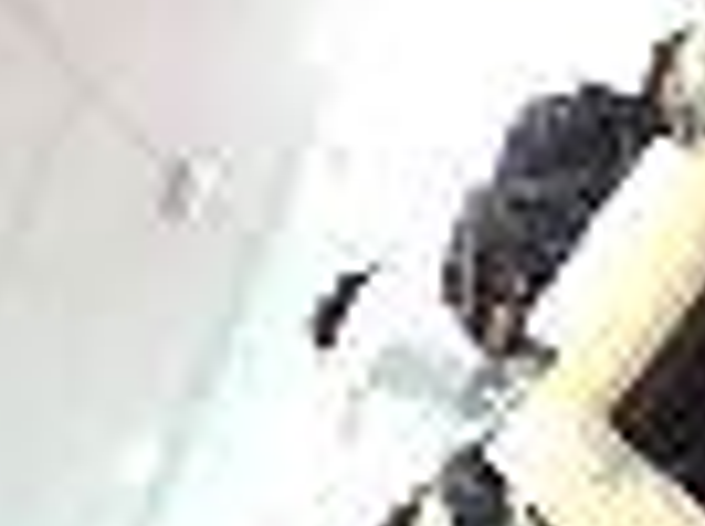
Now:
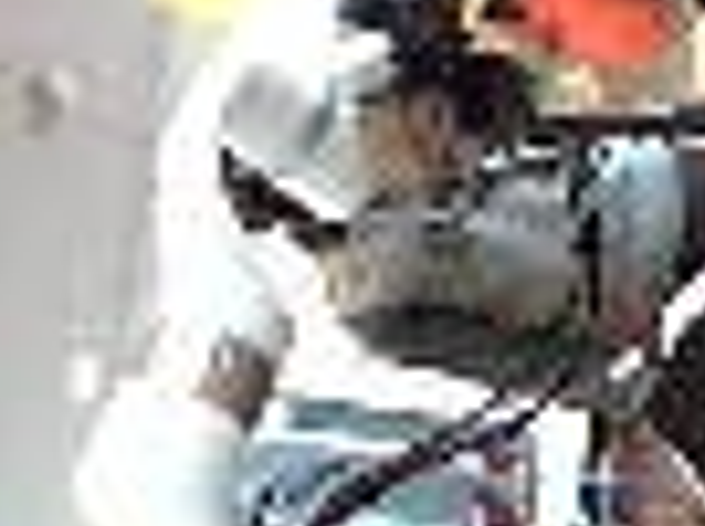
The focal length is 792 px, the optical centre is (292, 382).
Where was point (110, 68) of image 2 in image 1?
[244, 169]
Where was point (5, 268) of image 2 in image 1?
[101, 334]
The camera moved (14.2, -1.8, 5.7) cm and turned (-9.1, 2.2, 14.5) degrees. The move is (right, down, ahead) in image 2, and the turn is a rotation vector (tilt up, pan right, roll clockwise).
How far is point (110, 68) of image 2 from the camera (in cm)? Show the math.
Match in image 1: (244, 169)
Lens distortion: too large to triangulate
Depth ≈ 326.0 cm
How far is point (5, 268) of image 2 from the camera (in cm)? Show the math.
Match in image 1: (101, 334)
Lens distortion: too large to triangulate
Depth ≈ 277.9 cm
